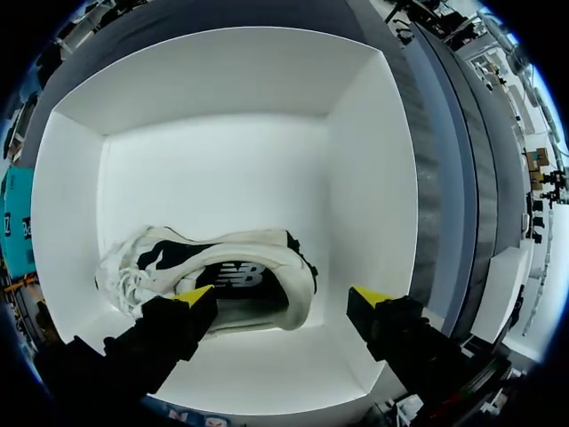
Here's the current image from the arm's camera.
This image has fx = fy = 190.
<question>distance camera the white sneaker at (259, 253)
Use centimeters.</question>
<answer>About 13.9 centimeters</answer>
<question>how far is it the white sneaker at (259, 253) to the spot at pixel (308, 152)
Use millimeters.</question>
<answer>About 149 millimeters</answer>
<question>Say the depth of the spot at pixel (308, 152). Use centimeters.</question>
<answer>About 22.7 centimeters</answer>
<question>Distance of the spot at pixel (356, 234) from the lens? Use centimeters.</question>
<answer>About 17.0 centimeters</answer>
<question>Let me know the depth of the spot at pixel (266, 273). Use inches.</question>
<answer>About 7.2 inches</answer>
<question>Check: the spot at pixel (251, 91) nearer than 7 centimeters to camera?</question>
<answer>Nope</answer>
